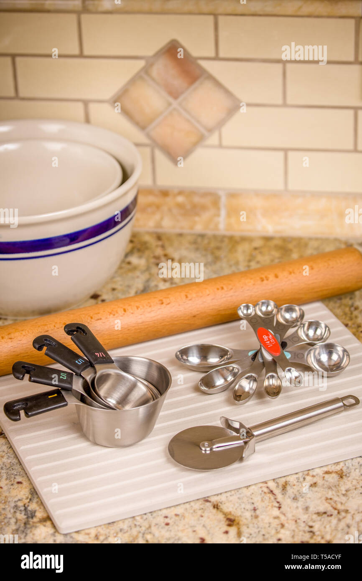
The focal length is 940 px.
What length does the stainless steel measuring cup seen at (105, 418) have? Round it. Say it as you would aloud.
Fifteen centimetres
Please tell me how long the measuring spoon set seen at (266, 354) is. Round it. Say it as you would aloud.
Sixteen centimetres
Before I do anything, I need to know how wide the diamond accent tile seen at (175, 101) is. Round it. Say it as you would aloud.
Eleven centimetres
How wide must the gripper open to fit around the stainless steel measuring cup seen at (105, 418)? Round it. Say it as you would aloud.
Eight centimetres
